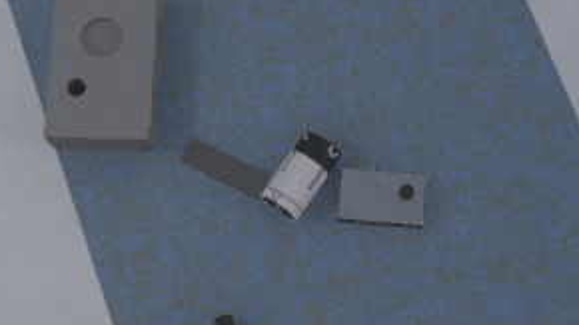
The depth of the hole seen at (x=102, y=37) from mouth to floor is 0.6 centimetres.
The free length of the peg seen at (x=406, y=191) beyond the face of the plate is 0.8 centimetres.
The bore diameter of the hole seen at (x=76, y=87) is 1.4 centimetres.
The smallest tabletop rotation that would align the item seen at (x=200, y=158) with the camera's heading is 60 degrees.
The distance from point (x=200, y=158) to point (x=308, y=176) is 9.0 centimetres.
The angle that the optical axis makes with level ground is 77 degrees.
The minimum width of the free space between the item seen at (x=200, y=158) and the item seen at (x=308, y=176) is 0.8 centimetres.
